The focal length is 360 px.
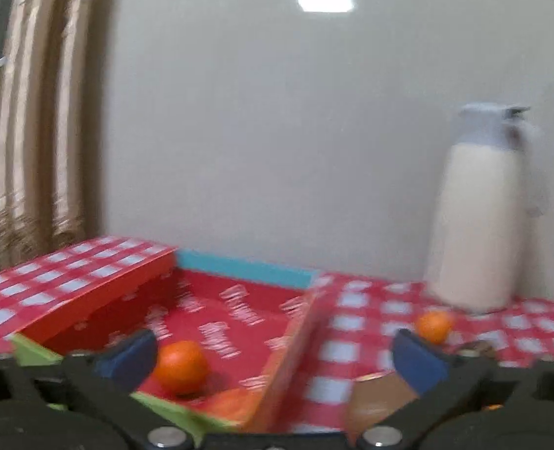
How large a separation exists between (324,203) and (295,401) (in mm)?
379

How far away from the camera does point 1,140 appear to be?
56.7 centimetres

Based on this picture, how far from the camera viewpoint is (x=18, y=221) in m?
0.585

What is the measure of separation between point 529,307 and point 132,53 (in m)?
0.827

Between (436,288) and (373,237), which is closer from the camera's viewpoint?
(436,288)

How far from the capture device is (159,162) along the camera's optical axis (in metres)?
0.657

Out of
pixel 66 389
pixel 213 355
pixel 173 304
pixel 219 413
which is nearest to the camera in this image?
pixel 66 389

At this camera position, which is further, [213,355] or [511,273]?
[511,273]

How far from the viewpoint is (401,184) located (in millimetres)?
543

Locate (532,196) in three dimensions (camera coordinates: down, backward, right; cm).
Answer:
(-3.5, -33.0, 28.0)

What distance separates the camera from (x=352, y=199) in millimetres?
569

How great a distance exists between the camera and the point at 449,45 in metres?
0.483

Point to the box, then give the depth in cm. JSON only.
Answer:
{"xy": [285, 277], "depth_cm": 37.4}

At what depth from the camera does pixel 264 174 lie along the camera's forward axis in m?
0.604

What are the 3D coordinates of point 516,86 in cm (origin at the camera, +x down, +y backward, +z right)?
(-22.8, -46.1, 37.9)

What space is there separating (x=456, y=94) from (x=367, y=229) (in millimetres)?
261

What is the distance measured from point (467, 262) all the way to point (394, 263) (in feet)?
0.552

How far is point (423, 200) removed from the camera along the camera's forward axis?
537 millimetres
